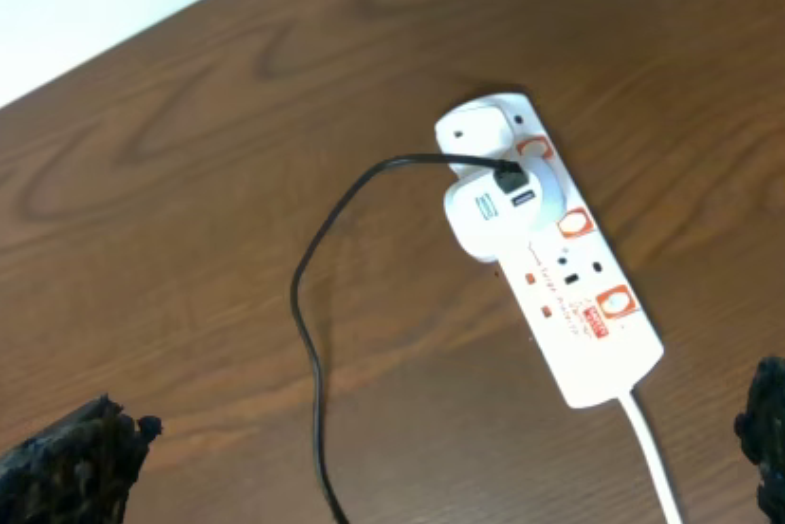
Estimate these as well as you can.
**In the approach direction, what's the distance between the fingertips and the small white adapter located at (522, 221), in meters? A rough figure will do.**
0.26 meters from the fingertips.

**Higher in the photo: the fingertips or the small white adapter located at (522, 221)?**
The small white adapter located at (522, 221) is higher in the photo.

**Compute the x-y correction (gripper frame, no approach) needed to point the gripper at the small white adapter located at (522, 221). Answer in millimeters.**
It's 62 millimeters to the right and 86 millimeters down.

